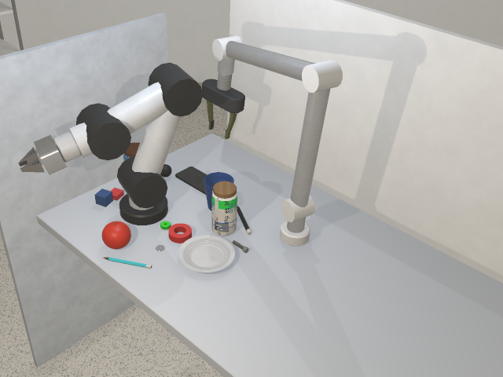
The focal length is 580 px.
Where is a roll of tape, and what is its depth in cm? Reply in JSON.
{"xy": [180, 229], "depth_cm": 155.8}
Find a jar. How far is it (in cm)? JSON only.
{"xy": [224, 208], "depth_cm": 149.8}
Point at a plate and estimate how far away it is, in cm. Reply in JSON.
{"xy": [206, 254], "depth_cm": 148.9}
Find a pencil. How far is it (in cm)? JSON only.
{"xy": [129, 262], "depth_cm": 144.4}
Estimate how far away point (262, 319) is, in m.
1.321
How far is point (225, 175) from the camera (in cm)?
164.8
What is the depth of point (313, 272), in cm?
145.6
